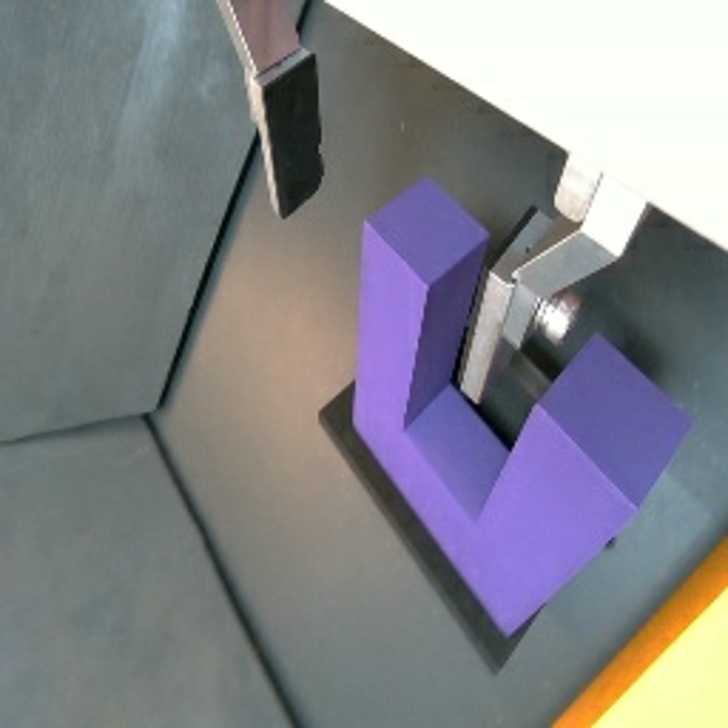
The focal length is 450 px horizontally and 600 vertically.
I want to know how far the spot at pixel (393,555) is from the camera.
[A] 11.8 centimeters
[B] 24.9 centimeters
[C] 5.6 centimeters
B
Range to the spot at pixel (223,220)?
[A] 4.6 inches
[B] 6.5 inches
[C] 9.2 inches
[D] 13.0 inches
D
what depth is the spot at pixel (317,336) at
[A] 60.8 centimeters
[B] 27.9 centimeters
B
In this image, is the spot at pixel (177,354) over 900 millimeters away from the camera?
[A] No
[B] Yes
A
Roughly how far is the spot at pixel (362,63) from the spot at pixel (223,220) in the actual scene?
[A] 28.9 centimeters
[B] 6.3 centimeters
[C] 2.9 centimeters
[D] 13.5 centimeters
D
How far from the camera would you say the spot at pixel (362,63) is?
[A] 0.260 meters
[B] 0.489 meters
A
